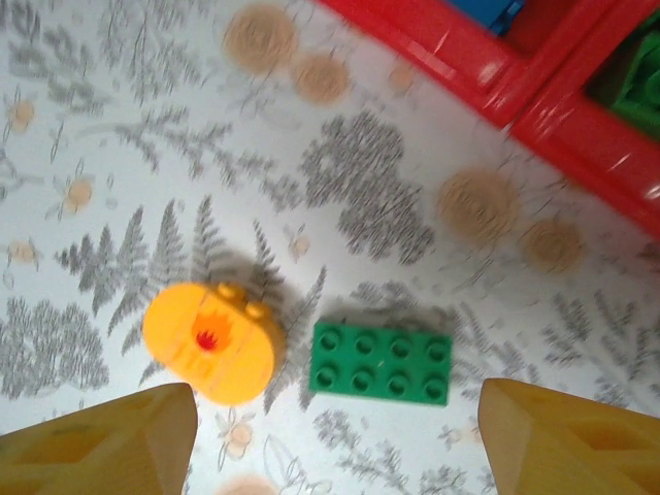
Input: how much the gripper must go left-right, up-down and front-back for touching the red tray at <567, 128> in centimeters?
Output: Approximately 9.7 cm to the right, 4.6 cm up and 10.1 cm forward.
Input: Which way should I jog the tool to line it up with the green block at <363, 361>, left or right?
Output: It's right for the green block at <363, 361>.
Input: What's the distance to the green block at <363, 361> from the camera position in centimeters?
Output: I'd estimate 18.2 cm.
